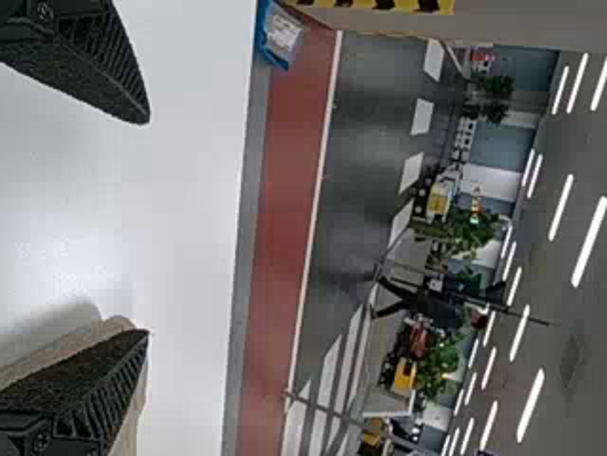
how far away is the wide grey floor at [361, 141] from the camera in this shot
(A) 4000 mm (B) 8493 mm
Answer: A
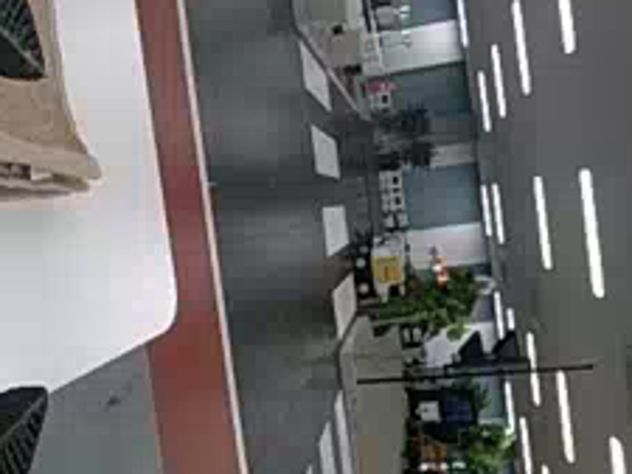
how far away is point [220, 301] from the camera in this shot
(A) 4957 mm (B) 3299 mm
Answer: B
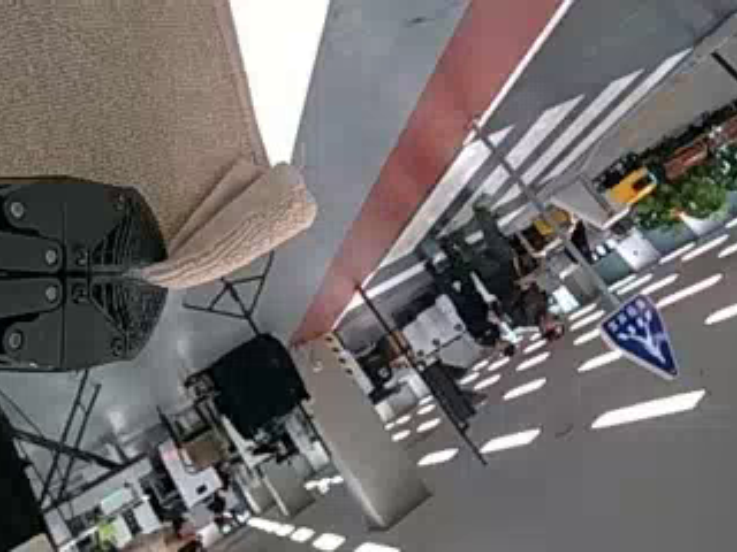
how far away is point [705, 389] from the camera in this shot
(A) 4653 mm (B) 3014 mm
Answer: A
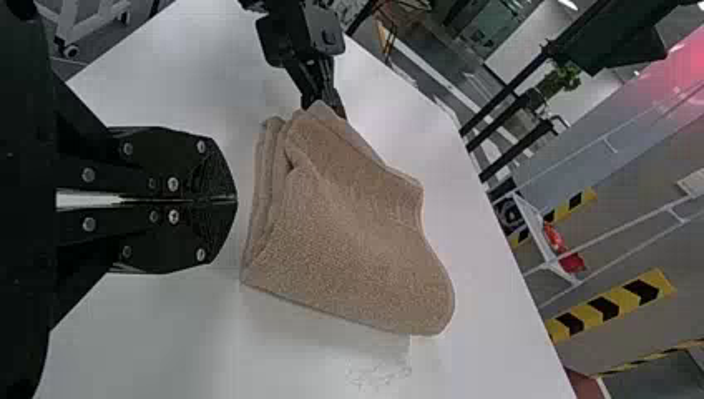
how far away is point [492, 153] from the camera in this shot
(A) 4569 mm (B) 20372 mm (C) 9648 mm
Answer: A
